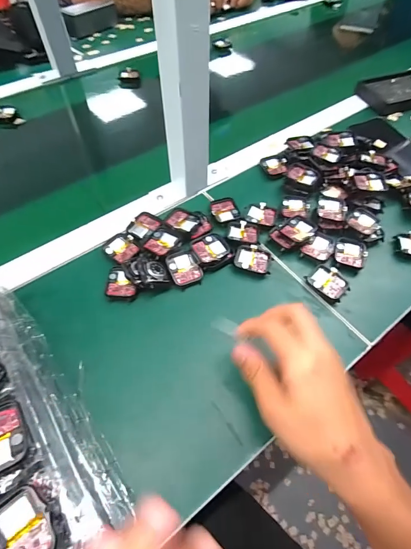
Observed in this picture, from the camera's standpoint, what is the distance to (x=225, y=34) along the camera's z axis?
33.23 inches

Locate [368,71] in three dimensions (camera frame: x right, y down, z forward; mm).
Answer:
(811, -1013, 1569)

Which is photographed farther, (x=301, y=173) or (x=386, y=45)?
(x=386, y=45)

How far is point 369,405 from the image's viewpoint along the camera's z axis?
38.69 inches

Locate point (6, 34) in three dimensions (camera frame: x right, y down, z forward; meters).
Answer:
(-0.407, -0.491, 0.646)

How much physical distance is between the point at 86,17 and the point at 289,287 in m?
0.829

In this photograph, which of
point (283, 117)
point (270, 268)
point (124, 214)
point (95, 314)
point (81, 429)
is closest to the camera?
point (81, 429)

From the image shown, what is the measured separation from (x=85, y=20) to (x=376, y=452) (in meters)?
0.998

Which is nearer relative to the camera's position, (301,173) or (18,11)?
(301,173)

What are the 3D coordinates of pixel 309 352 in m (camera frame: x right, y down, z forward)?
(0.082, 0.061, 0.246)

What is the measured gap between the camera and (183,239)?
39.4 cm

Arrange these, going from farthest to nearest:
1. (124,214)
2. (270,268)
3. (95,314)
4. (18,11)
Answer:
(18,11)
(124,214)
(270,268)
(95,314)

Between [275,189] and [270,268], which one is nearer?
[270,268]

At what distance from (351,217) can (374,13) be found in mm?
1201

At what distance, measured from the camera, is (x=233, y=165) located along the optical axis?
487 mm

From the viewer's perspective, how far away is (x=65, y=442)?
0.226m

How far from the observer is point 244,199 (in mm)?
444

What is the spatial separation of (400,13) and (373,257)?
1.630 m

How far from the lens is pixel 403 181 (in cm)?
46.2

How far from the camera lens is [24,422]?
21.4cm

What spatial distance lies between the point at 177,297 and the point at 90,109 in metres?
0.596

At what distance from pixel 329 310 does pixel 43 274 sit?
0.337 m

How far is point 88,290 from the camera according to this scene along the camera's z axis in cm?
36.4
